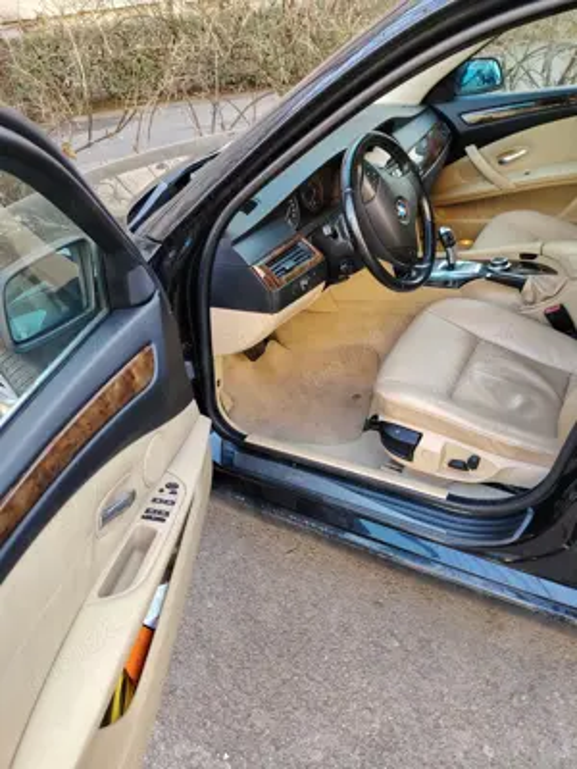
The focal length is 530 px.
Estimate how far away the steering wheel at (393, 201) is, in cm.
129.1
